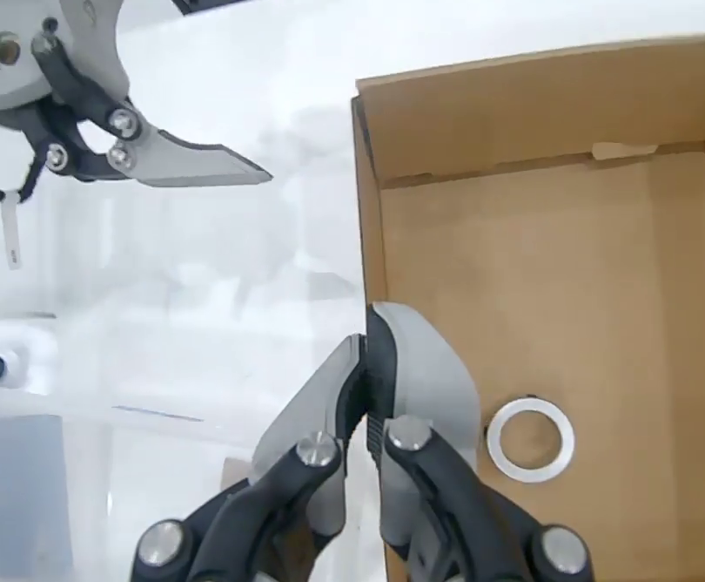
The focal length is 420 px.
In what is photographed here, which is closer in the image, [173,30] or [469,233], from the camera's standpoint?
[469,233]

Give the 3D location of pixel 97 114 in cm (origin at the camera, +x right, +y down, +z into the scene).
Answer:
(-8.7, -6.1, 14.4)

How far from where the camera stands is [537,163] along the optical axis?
0.27 metres

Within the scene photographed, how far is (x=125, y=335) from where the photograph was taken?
30.6 cm

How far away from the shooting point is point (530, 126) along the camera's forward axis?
241 millimetres

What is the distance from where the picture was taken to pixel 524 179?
0.883 feet

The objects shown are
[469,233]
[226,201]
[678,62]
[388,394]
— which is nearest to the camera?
[388,394]

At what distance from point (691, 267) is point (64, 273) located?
43.2cm

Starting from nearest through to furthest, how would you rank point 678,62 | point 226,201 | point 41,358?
point 678,62 → point 226,201 → point 41,358

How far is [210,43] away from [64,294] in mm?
222

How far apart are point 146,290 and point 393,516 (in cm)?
27.7

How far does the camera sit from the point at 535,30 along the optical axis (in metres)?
0.28

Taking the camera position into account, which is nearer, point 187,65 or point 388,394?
point 388,394

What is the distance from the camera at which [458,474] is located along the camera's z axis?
7.7 cm

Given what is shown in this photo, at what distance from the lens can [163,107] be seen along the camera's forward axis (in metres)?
0.32

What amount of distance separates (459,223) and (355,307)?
0.282ft

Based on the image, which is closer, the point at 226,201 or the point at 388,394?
the point at 388,394

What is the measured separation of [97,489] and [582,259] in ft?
1.26

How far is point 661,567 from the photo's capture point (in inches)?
8.87

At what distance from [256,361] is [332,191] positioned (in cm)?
13.0

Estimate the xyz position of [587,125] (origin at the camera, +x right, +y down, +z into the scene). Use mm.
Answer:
(133, -92, 239)

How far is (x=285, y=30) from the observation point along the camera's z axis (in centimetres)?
31.7

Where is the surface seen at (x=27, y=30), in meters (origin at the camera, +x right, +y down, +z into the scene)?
(-0.110, -0.089, 0.140)
